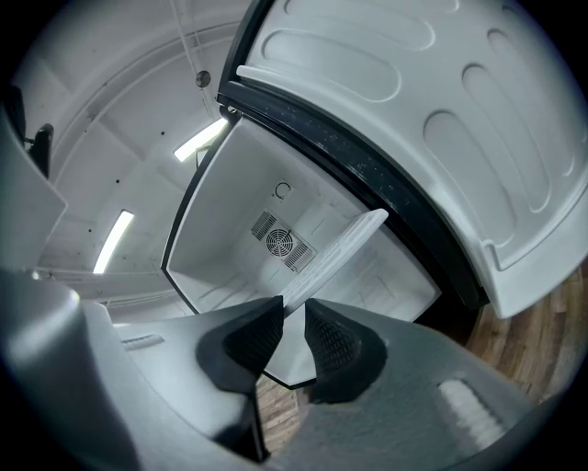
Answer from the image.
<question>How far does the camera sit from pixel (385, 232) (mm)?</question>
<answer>Close to 153 mm.</answer>
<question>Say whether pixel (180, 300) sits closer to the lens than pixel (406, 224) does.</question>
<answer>No.</answer>
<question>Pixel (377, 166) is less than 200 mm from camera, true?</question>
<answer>Yes.</answer>
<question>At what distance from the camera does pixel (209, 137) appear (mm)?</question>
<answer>Roughly 1533 mm.</answer>
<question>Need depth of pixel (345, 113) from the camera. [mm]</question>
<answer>Estimated at 88 mm.</answer>
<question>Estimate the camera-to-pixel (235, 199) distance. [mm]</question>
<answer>Depth: 315 mm.</answer>
